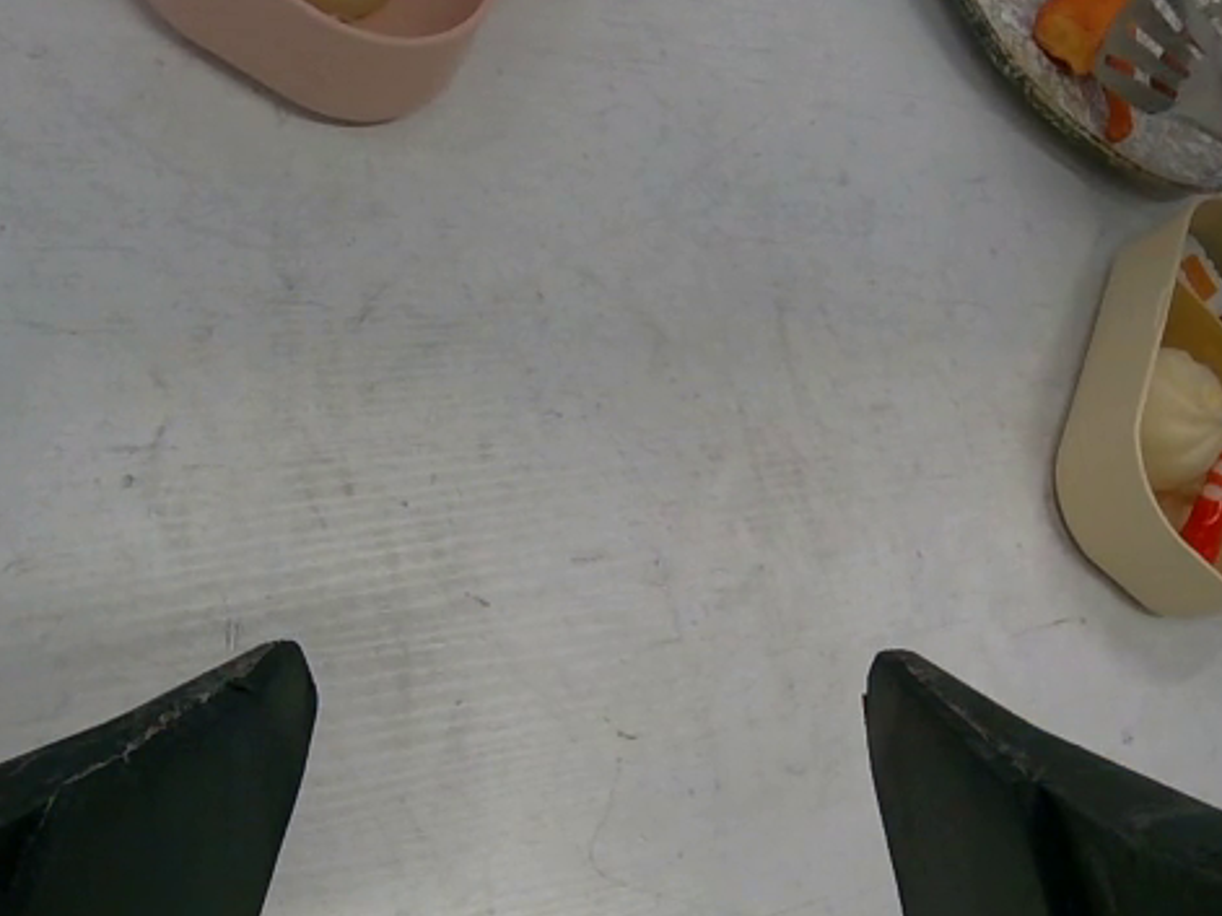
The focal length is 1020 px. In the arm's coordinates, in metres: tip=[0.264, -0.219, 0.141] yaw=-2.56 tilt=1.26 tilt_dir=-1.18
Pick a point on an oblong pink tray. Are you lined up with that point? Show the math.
Oblong pink tray: pixel (374, 68)
Spot straight below the gripper: (349, 764)
Error right in the picture: about -0.019 m (measured parallel to the ground, though from here the point appears right of the landing spot)
Error up in the picture: about 0.180 m
Picture right, in the arm's axes = (cos(yaw), sin(yaw)) = (cos(-2.56), sin(-2.56)) = (-0.836, -0.549)
Picture up, in the arm's axes = (-sin(yaw), cos(yaw)) = (0.549, -0.836)
Move = error right * picture right + error up * picture up = -0.019 * (-0.836, -0.549) + 0.180 * (0.549, -0.836) = (0.115, -0.140) m
Goal = tip + move = (0.264, -0.219) + (0.115, -0.140) = (0.379, -0.359) m
Length of the move = sqrt(0.115^2 + (-0.140)^2) = 0.181 m
Lined up (within 0.02 m)? 0.181 >= 0.02, so no
